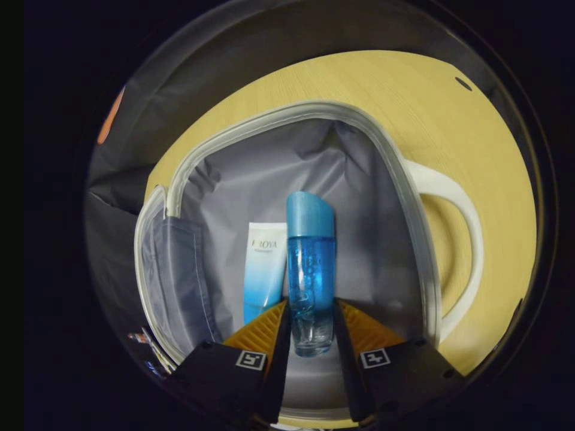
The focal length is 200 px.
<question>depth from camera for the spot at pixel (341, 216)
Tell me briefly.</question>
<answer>The spot at pixel (341, 216) has a depth from the camera of 0.181 m.</answer>
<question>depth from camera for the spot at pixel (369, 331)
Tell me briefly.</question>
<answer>The spot at pixel (369, 331) has a depth from the camera of 0.090 m.</answer>
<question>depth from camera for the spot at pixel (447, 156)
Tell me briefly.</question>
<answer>The spot at pixel (447, 156) has a depth from the camera of 0.164 m.</answer>
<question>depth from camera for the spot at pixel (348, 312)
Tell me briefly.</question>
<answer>The spot at pixel (348, 312) has a depth from the camera of 0.123 m.</answer>
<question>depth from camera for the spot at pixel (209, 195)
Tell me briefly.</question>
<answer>The spot at pixel (209, 195) has a depth from the camera of 0.254 m.</answer>
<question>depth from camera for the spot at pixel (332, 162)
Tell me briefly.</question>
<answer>The spot at pixel (332, 162) has a depth from the camera of 0.192 m.</answer>
